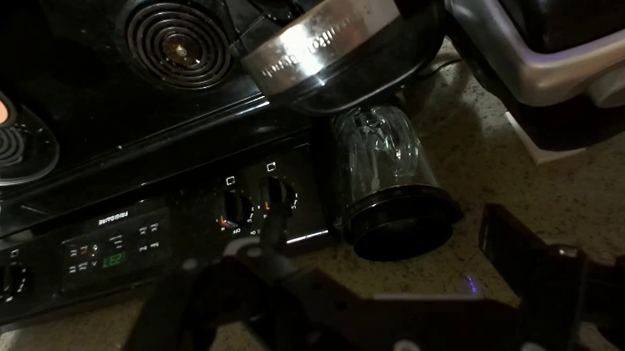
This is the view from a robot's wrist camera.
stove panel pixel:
187,248
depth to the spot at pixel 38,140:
67.8 cm
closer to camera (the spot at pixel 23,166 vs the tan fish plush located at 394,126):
not found
